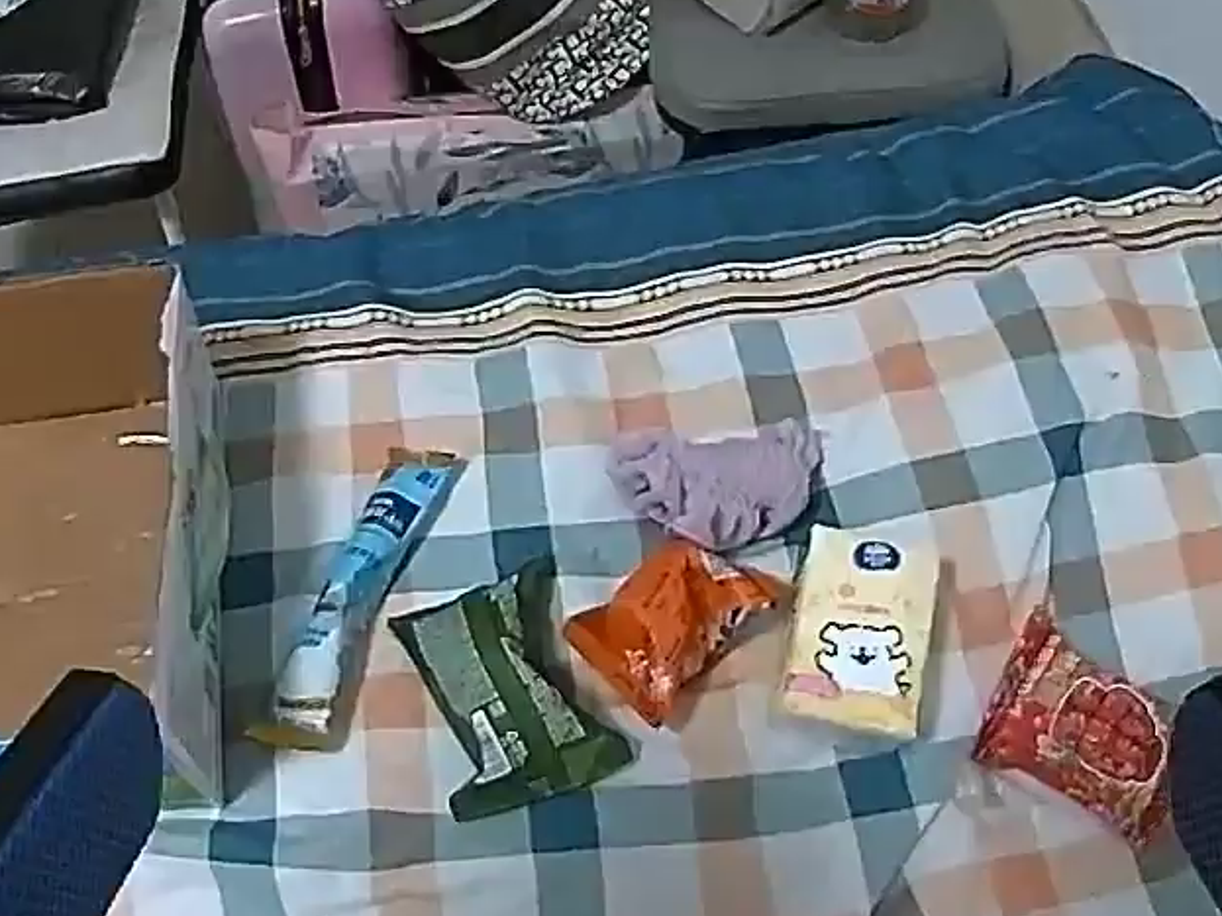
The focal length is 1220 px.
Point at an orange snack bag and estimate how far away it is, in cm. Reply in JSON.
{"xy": [677, 609], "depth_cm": 51.7}
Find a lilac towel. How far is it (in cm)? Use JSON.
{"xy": [722, 493], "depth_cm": 58.3}
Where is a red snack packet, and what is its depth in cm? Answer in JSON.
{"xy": [1069, 722], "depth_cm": 51.5}
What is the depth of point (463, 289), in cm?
67.8
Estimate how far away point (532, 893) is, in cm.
47.0
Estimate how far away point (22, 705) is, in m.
0.510
